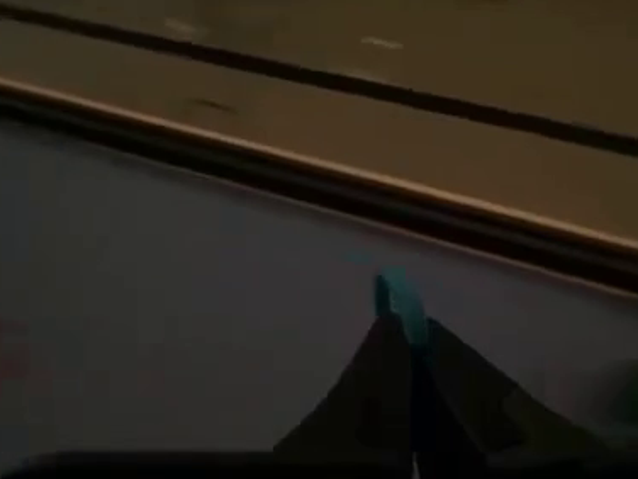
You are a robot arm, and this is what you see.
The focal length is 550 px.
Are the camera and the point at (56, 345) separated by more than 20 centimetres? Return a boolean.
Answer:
True
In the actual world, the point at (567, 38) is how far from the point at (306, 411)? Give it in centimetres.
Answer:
142.5
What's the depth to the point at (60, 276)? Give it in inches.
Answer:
14.8
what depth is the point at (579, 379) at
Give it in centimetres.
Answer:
30.4
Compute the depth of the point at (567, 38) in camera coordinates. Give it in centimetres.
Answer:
140.7
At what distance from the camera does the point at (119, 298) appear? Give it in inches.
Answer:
14.3
